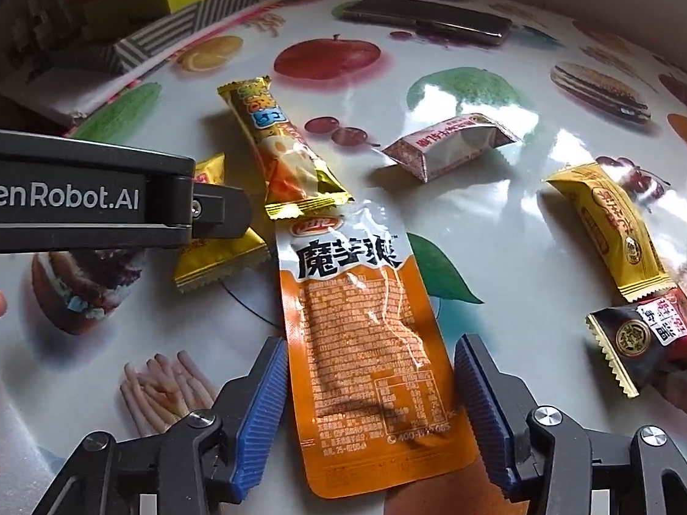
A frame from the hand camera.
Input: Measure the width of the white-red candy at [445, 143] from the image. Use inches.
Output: 0.9 in
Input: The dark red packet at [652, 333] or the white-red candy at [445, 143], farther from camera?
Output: the white-red candy
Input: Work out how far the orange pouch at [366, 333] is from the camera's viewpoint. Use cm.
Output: 12.3 cm
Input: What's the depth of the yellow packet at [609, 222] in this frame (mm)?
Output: 137 mm
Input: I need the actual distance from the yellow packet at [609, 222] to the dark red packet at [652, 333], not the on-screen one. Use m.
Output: 0.052 m
